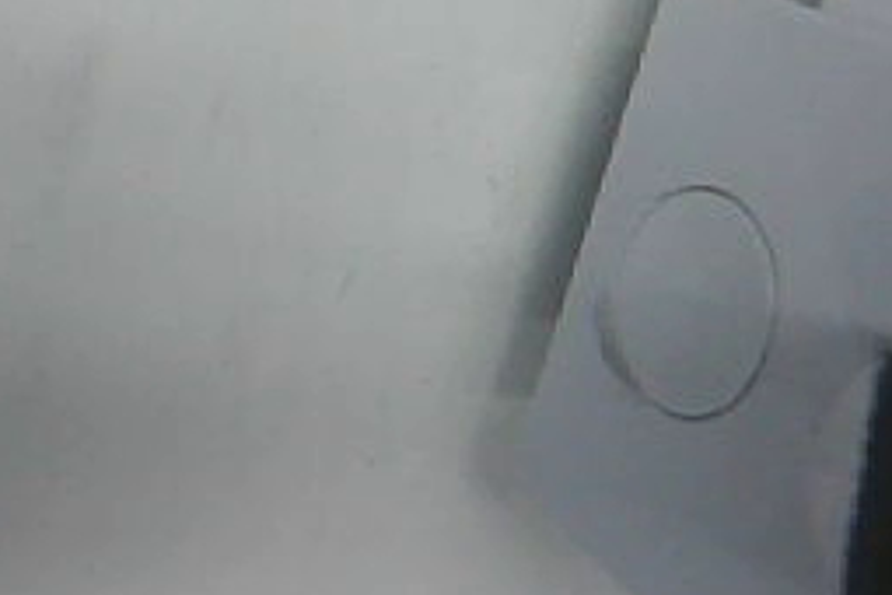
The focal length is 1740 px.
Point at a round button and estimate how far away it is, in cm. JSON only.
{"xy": [694, 299], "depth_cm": 27.8}
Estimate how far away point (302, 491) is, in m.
0.308
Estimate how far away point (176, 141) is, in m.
0.278
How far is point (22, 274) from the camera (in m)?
0.272
